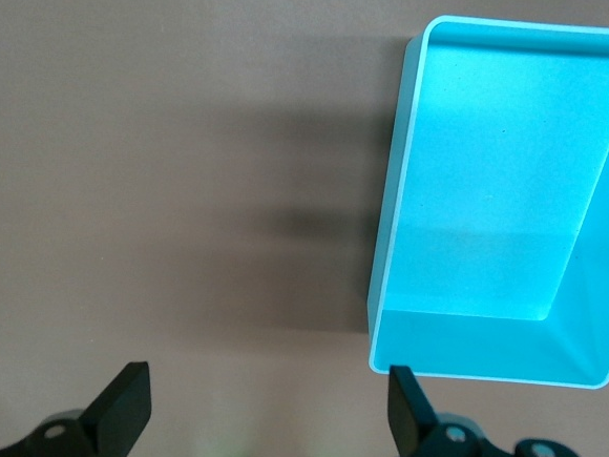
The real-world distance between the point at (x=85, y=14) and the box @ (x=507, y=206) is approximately four hundred sixty-eight millimetres.
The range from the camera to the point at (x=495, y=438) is five hundred seventy-nine millimetres.
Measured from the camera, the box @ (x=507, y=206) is four hundred forty-two millimetres away.
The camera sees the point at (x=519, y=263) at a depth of four hundred sixty-eight millimetres.
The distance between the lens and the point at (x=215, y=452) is six hundred millimetres.
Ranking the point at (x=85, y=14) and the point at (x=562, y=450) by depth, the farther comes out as the point at (x=85, y=14).
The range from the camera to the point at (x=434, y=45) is three hundred eighty-one millimetres.
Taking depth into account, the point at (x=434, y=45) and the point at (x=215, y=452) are six hundred six millimetres apart.
